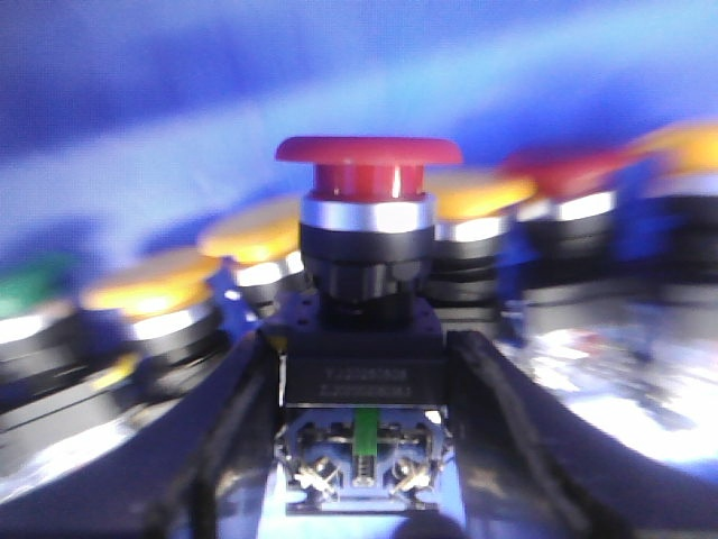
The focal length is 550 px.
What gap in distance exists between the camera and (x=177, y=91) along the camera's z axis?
0.652ft

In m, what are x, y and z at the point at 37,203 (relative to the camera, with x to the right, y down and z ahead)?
(-0.118, -0.015, 0.204)

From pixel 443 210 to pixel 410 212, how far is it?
0.262 feet

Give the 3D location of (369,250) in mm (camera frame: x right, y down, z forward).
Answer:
(2, 1, 104)

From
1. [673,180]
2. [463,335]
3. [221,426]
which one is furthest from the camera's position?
[673,180]

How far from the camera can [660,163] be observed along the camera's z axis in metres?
0.188

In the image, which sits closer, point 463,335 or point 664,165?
point 463,335

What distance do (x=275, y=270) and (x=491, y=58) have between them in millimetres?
109

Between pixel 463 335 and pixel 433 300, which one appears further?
pixel 433 300

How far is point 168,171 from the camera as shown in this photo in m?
0.203

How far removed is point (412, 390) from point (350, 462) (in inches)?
0.83

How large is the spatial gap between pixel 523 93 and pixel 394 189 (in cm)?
12.1

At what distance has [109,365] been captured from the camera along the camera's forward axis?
0.627 ft

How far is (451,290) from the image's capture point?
0.616 ft

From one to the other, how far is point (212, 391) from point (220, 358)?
10.7 centimetres

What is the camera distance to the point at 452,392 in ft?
0.357

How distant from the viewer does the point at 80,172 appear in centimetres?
20.2

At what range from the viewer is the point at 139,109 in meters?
0.199

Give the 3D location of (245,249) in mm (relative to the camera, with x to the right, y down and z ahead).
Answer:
(-38, 2, 182)

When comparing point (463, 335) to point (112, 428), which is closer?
point (463, 335)

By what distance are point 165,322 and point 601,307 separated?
0.480 ft

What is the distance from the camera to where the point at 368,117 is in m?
0.203

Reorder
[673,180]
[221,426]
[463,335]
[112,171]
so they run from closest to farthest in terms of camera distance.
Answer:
[221,426] → [463,335] → [673,180] → [112,171]
